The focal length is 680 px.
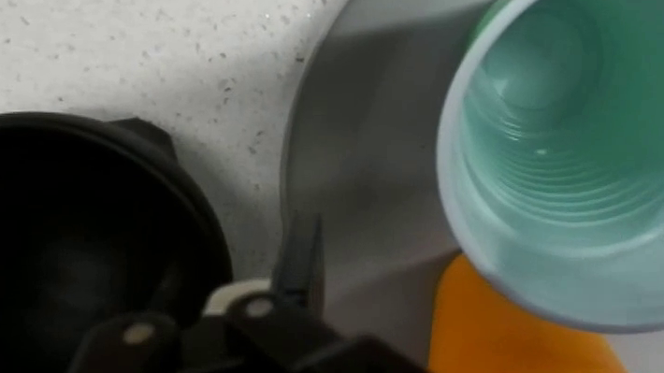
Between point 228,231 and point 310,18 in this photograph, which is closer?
point 310,18

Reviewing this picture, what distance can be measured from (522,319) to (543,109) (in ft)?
0.266

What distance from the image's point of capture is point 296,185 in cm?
27.5

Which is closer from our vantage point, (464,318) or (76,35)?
(464,318)

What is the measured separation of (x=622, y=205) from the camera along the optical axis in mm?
205

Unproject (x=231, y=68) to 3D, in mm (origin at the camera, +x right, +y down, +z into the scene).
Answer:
(-39, -47, 271)

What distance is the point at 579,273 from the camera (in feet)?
0.595

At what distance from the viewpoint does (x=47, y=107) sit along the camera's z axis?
282 millimetres

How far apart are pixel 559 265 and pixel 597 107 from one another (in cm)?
8.1

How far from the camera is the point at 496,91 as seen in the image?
0.843 feet

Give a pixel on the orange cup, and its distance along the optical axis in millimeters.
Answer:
[517, 350], 211 millimeters

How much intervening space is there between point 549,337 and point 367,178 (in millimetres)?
100

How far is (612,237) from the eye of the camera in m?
0.194

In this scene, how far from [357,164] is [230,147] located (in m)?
0.053

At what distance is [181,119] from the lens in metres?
0.281

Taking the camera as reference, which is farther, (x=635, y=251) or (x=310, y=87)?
(x=310, y=87)

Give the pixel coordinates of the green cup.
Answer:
(634, 130)

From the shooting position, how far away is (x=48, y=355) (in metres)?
0.286

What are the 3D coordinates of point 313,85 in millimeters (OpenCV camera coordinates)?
(-7, -38, 257)
